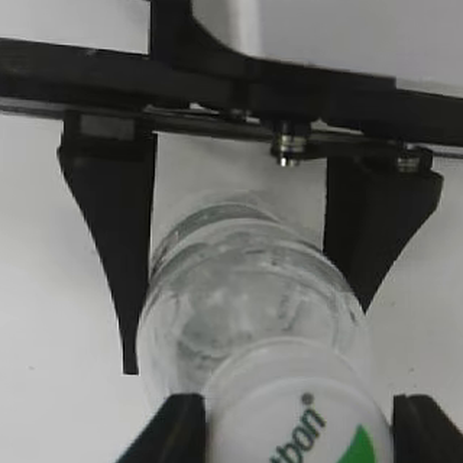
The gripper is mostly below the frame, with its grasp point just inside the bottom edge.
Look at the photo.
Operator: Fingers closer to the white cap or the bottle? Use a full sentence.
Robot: Considering the bottle and the white cap, the one nearest the gripper tips turns out to be the white cap.
